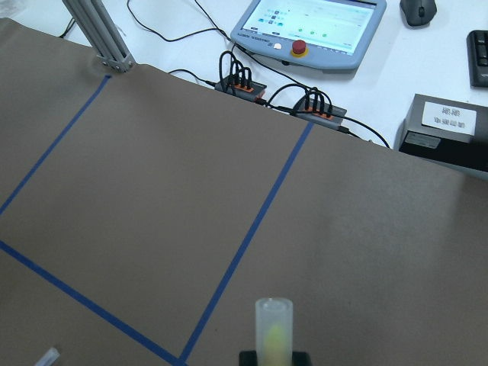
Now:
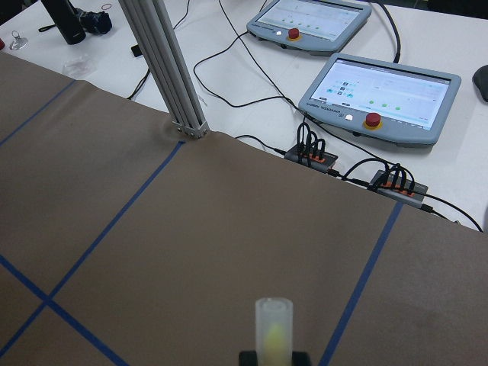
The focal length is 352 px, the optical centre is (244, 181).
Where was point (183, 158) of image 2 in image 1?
[110, 92]
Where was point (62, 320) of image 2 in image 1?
out of view
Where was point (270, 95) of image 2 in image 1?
[204, 28]
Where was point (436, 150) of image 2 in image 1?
[359, 75]
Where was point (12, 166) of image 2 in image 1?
out of view
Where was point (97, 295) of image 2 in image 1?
[30, 225]
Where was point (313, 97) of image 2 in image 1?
[244, 27]
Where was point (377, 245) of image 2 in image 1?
[288, 162]
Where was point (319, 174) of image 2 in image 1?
[239, 101]
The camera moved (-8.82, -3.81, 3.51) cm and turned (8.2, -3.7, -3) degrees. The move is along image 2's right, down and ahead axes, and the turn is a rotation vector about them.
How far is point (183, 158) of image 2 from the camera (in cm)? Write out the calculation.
Match in image 1: (110, 92)
Lens distortion: small
Without the rotation = (110, 92) rotated by (-8.2, 3.7, 3) degrees = (142, 139)
Parallax in x = 142 − 183 = -41 px
Pixels from centre = 142 − 244 = -102 px
Depth = (focal length × move right − pixels from centre × move ahead) ÷ parallax = (352 × (-8.82) − (-102) × 3.51) ÷ (-41) = (-3104.64 − (-358.02)) ÷ (-41) = -2746.62 ÷ (-41) = 67.0 cm
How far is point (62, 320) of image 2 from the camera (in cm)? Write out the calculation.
Match in image 1: out of view, so can't triangulate
Estimated depth ≈ 52.2 cm
